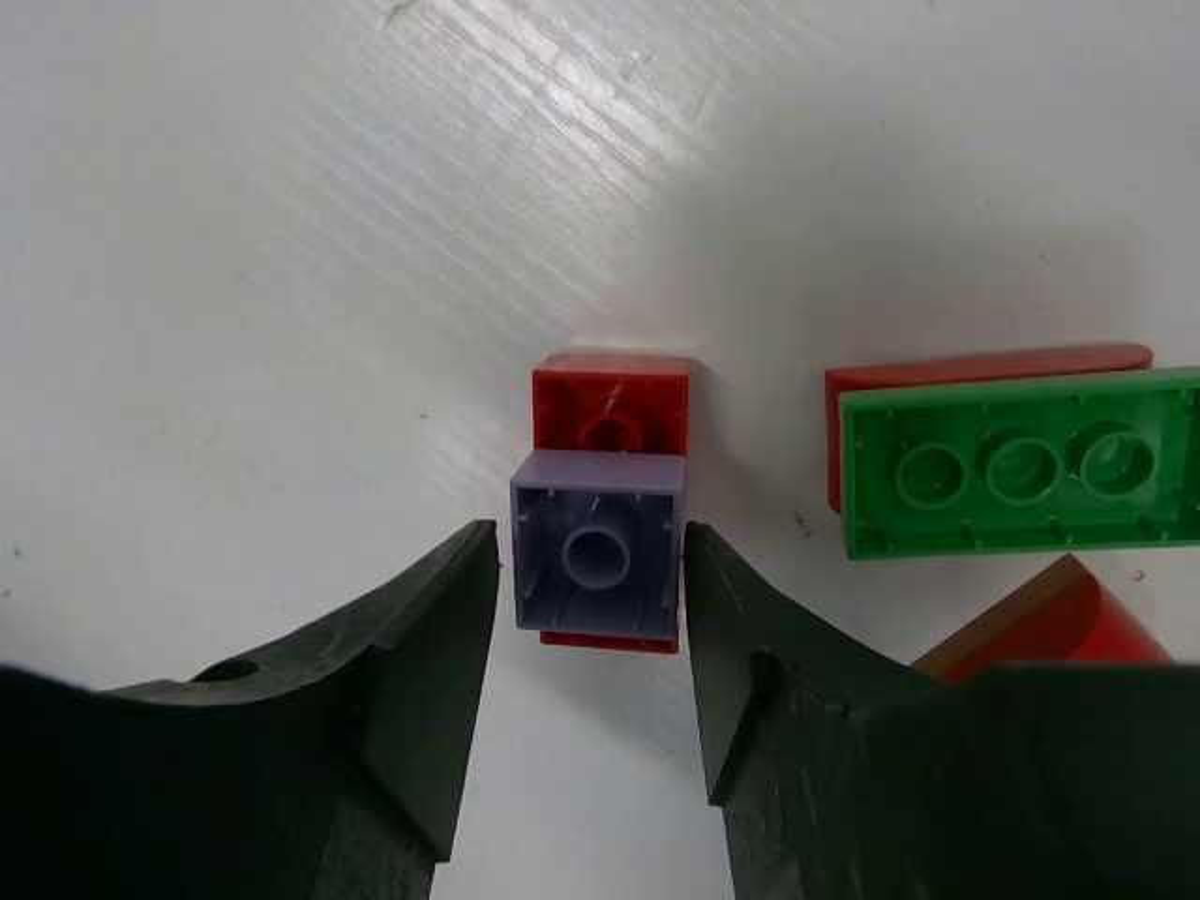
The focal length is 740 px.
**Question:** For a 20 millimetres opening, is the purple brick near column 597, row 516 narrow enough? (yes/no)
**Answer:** No

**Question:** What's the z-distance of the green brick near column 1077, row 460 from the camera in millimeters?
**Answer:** Roughly 132 millimetres.

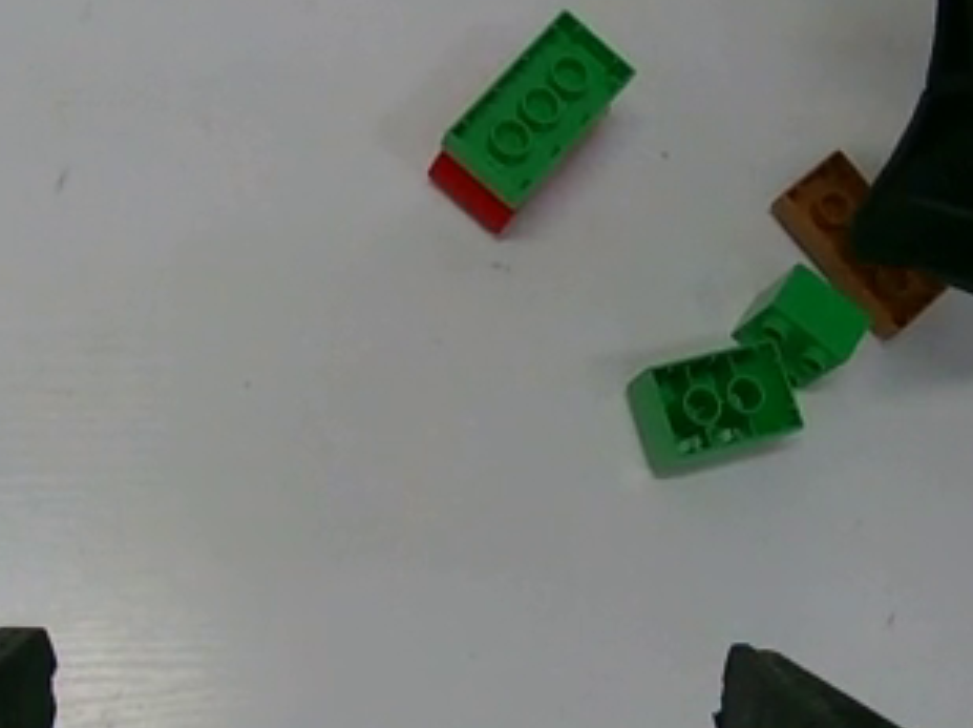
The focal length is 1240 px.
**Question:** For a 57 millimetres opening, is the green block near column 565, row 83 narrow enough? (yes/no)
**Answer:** Yes

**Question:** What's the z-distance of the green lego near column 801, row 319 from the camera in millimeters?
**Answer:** Roughly 396 millimetres.

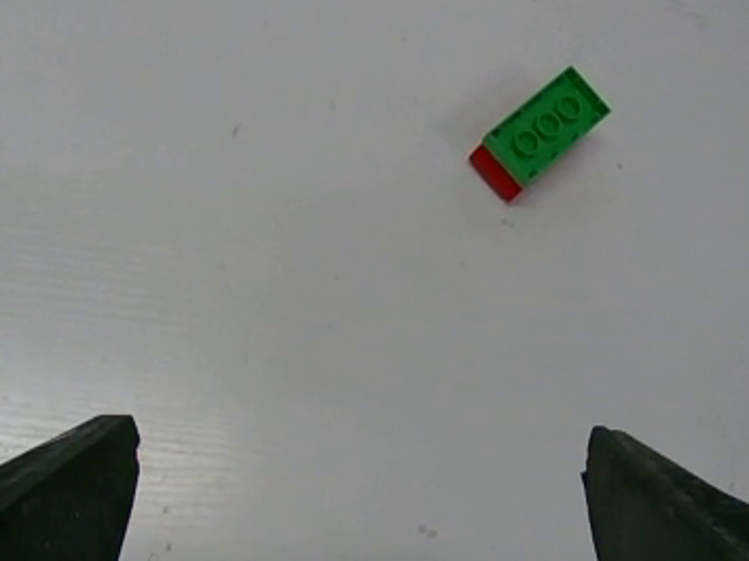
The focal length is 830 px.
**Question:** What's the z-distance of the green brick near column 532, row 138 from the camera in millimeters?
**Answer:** Roughly 408 millimetres.

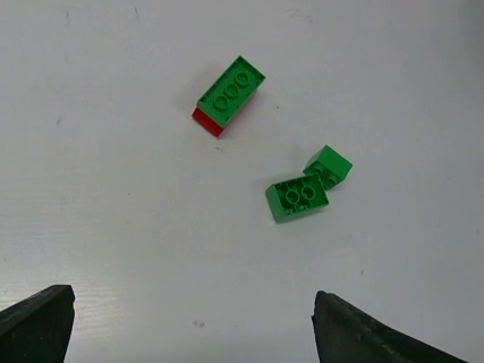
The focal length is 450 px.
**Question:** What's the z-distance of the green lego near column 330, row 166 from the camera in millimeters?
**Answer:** Roughly 399 millimetres.

